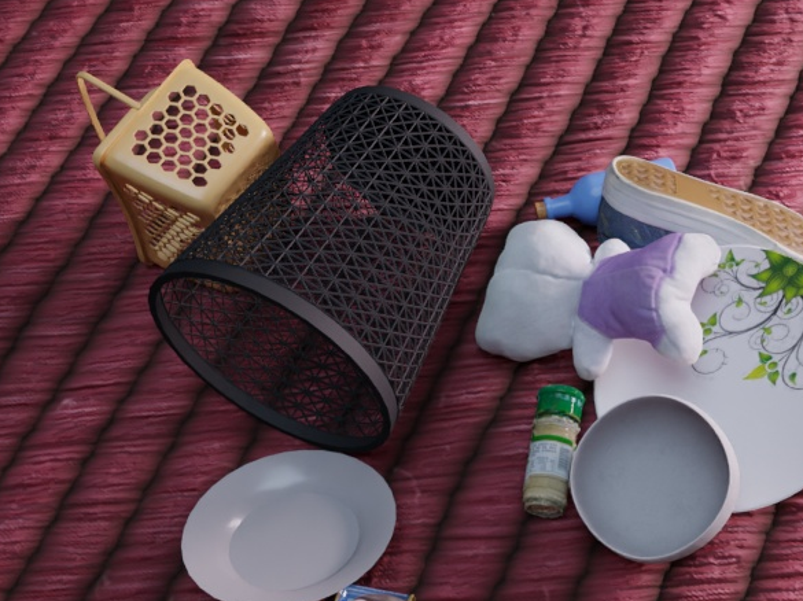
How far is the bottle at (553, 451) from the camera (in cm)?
105.6
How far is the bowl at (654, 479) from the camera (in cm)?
101.9
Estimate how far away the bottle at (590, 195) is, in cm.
115.2
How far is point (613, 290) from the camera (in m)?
1.018
